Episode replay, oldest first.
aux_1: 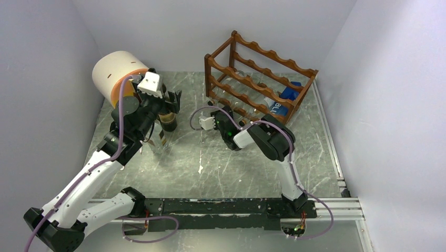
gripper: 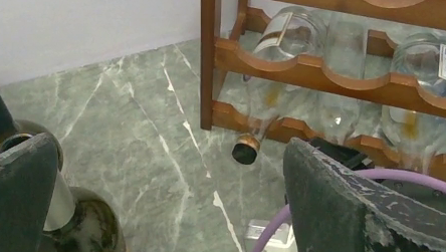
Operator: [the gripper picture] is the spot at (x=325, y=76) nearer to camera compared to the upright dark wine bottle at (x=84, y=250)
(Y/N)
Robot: N
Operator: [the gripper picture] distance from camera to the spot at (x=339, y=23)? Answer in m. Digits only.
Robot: 0.667
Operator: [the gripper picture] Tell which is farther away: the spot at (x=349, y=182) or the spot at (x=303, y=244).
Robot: spot at (x=303, y=244)
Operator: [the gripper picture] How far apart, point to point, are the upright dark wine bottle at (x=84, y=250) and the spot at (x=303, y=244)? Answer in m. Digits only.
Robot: 0.209
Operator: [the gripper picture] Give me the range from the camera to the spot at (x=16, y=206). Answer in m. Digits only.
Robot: 0.111
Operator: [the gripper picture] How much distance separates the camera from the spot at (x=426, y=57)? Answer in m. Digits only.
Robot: 0.588
